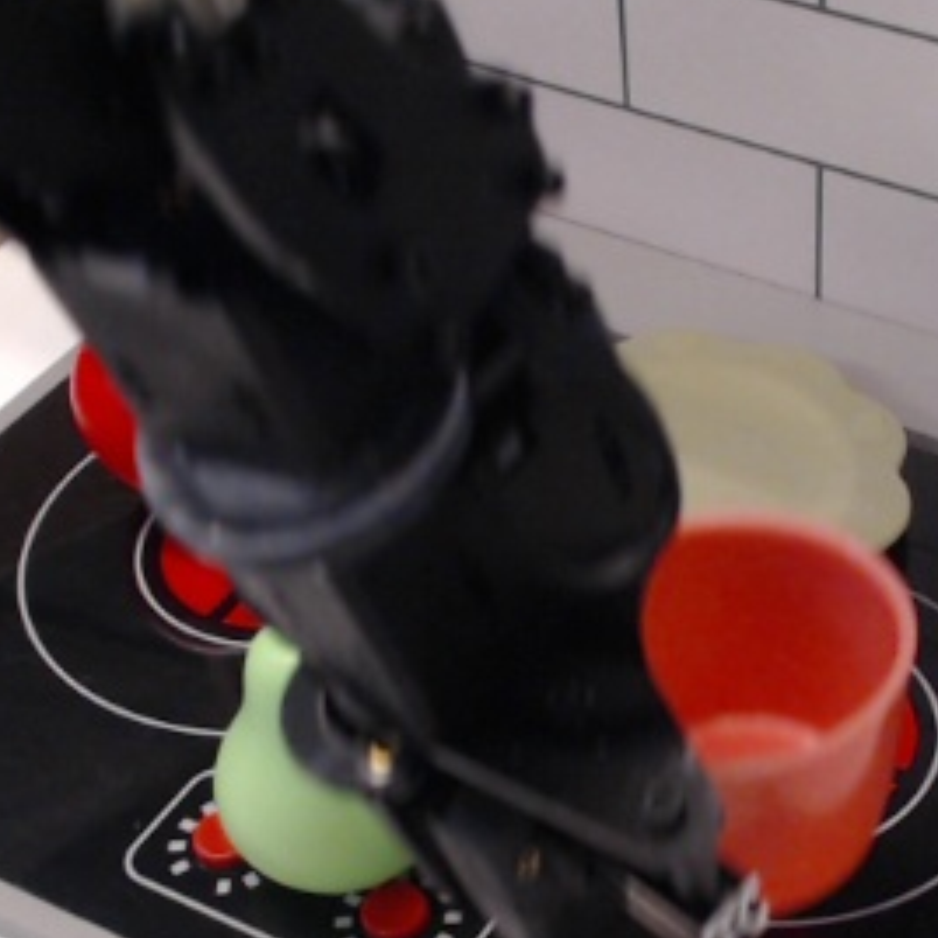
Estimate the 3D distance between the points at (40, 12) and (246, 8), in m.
0.020
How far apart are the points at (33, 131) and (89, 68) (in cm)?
0.7
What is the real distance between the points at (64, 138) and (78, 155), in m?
0.003
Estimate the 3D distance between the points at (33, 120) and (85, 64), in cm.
0.7
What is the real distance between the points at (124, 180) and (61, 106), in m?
0.011
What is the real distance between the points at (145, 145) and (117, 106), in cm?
0.6
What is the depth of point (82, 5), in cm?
17.3
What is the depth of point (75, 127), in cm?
17.6
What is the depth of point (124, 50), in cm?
17.8
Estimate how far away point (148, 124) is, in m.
0.184
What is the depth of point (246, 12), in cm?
18.4
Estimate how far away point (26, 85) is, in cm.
17.0
